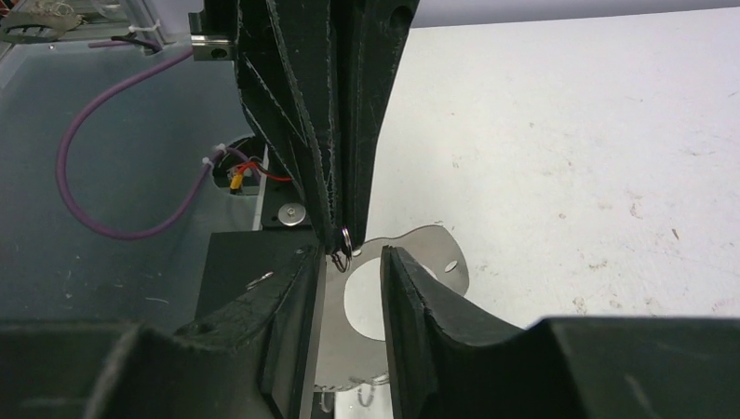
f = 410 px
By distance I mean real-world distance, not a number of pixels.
[request] dist the spot at pixel (404, 26) to the spot at pixel (311, 345)?
[reply] 103mm
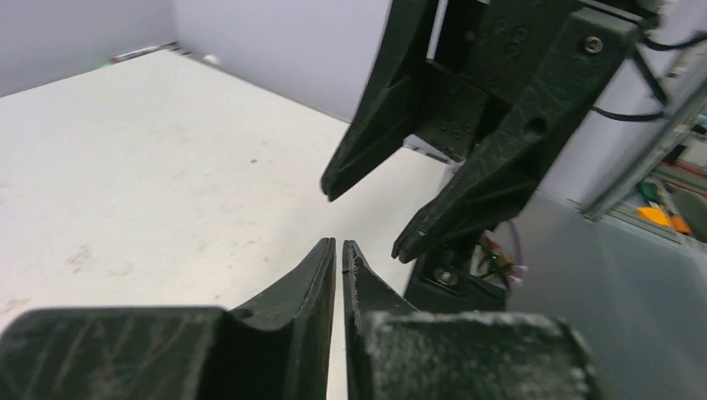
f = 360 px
[request] dist the spot at pixel (56, 222) to the spot at pixel (294, 255)?
[reply] 287mm
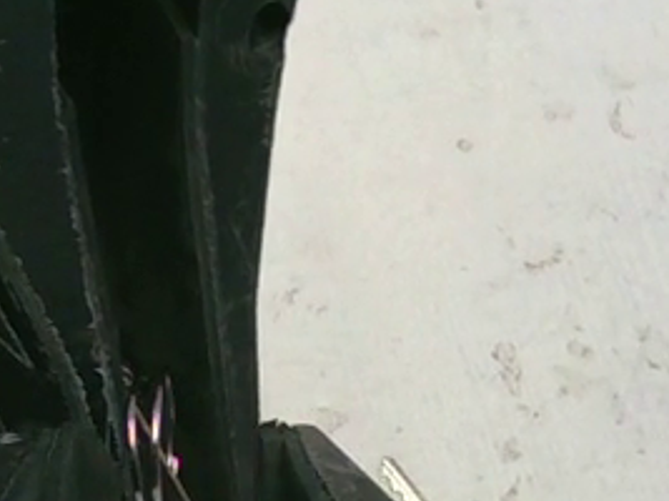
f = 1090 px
[request] dist the spot at pixel (78, 487) to the spot at pixel (645, 389)?
[reply] 356mm
